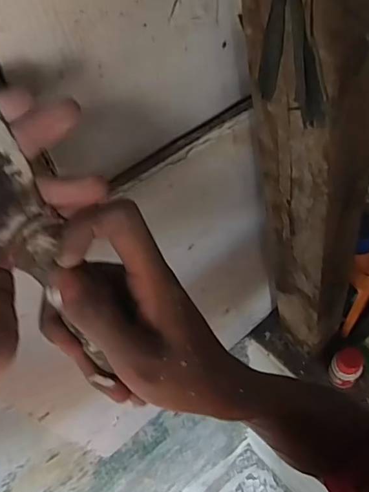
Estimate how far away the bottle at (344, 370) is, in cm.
64.4
